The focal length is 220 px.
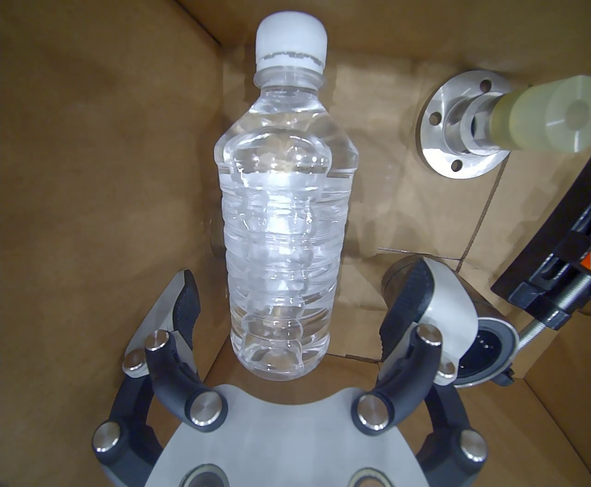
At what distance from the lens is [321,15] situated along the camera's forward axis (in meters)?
0.089

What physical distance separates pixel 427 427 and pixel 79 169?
0.251 m

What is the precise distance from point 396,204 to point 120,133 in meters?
0.154

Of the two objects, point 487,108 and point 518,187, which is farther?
point 518,187

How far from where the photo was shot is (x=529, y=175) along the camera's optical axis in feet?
0.431

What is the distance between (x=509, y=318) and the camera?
0.567 feet

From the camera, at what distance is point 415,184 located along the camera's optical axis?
0.144 m

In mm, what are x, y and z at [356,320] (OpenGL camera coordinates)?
(58, -65, -192)

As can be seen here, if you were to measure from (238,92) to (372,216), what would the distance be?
0.396 feet

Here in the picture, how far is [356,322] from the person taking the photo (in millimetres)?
193

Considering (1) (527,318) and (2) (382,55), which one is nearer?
(2) (382,55)

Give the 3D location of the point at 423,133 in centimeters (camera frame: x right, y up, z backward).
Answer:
(7.9, 6.6, -12.6)

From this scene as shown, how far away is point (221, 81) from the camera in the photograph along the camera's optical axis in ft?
0.439

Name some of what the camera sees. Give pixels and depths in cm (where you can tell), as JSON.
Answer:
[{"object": "metal flange", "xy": [457, 125], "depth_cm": 11.1}, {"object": "water bottle", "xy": [281, 229]}]

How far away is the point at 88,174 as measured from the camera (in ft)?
0.229

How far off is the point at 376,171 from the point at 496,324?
0.106 m

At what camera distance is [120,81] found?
73 millimetres
